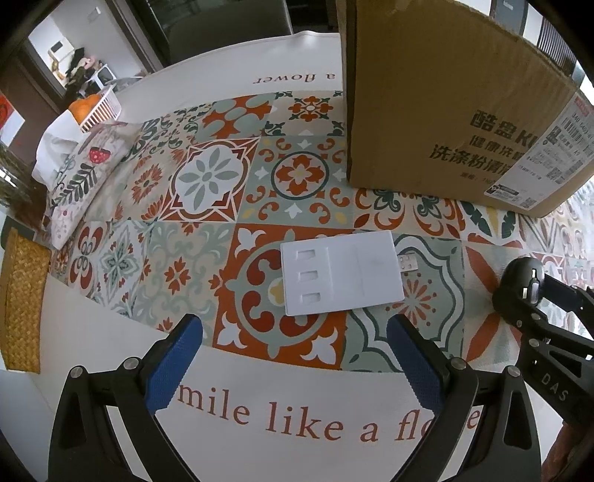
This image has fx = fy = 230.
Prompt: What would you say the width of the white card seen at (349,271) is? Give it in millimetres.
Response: 47 millimetres

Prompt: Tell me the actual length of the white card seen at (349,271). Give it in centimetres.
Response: 7.5 centimetres

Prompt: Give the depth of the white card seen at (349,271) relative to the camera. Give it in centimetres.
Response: 13.9 centimetres

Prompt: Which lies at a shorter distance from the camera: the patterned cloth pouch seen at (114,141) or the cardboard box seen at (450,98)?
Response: the cardboard box

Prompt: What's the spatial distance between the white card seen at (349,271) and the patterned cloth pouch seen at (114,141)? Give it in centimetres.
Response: 35.6 centimetres

